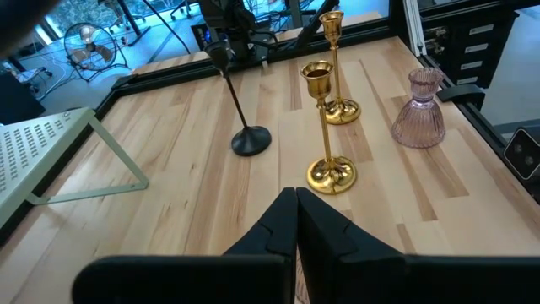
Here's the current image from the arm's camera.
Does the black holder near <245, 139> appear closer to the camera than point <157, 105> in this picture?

Yep

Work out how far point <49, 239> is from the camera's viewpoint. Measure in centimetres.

Approximately 42.5 cm

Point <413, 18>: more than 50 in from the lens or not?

Nope

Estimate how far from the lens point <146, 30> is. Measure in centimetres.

Approximately 467.7 cm

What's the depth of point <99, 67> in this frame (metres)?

Approximately 3.949 m

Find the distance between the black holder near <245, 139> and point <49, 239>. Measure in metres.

Approximately 0.347 m

